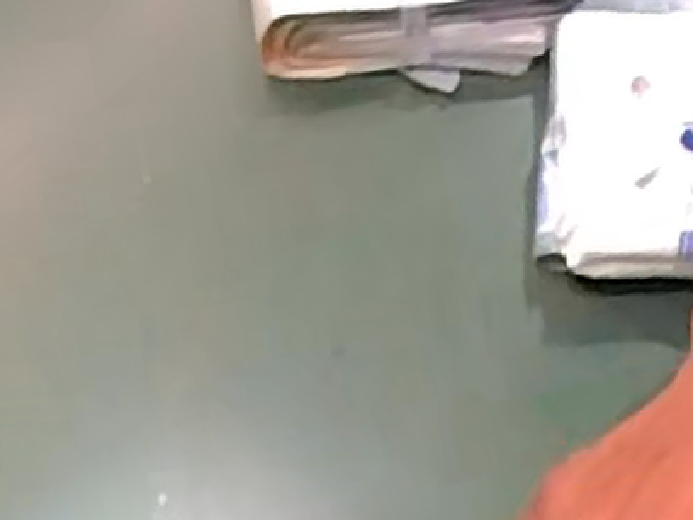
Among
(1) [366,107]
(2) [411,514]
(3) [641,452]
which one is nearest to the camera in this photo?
(3) [641,452]

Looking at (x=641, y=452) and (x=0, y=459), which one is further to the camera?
(x=0, y=459)

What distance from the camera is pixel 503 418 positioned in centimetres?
65.6

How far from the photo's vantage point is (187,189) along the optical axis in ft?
2.302

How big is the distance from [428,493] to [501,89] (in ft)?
0.735

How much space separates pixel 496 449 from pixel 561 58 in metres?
0.203

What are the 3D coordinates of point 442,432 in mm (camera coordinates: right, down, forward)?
(47, 84, 655)

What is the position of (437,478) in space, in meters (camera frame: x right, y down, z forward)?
(0.044, 0.105, 0.649)

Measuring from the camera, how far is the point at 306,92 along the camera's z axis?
723 millimetres

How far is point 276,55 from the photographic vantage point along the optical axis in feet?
2.322

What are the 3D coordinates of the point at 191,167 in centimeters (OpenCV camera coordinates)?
(-8.4, -5.0, 70.2)

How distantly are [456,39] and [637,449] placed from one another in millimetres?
339

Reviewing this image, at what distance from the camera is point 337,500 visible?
0.645 metres

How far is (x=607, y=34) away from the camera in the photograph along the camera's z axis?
2.215 ft

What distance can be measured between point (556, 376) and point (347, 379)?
4.08 inches

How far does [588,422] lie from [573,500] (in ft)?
0.764

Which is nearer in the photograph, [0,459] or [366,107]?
[0,459]

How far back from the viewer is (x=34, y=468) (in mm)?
652

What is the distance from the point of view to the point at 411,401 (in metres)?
0.659

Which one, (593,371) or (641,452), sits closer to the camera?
(641,452)

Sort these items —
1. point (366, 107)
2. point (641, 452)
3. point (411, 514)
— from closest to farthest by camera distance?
point (641, 452), point (411, 514), point (366, 107)

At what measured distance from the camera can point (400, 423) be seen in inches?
25.83

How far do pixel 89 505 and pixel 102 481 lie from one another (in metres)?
0.013
